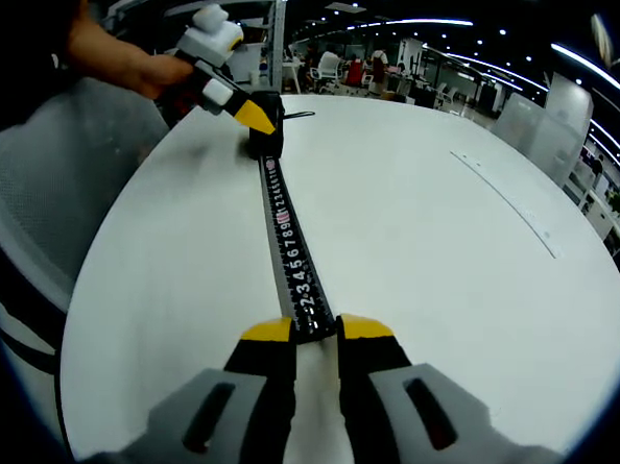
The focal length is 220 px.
Query: the spot at pixel (173,384) further than 5 cm from cam
[1] Yes
[2] No
Result: 1
Query: Please report the distance between the lens and the spot at pixel (332,258).
[1] 17.3 cm
[2] 5.7 cm
[3] 3.3 cm
[4] 9.9 cm
Result: 1
Query: Check which of the spot at pixel (311,227) and the spot at pixel (251,288) is farther from the camera.
[1] the spot at pixel (251,288)
[2] the spot at pixel (311,227)
Result: 2
Query: How far does the camera sit from the spot at pixel (474,113)?
[1] 107.4 cm
[2] 196.7 cm
[3] 360.4 cm
[4] 660.1 cm
Result: 3
Query: how far is it the spot at pixel (332,258) to the spot at pixel (383,60)
[1] 2259.8 cm
[2] 491.4 cm
[3] 229.1 cm
[4] 1053.8 cm
Result: 2
Query: Give me the range from the camera to the spot at pixel (445,353).
[1] 5.7 cm
[2] 2.9 cm
[3] 11.4 cm
[4] 22.5 cm
Result: 3
Query: What is the distance between the spot at pixel (311,227) and the spot at pixel (173,384), measured point to point?
[1] 11.2 cm
[2] 7.5 cm
[3] 16.7 cm
Result: 3
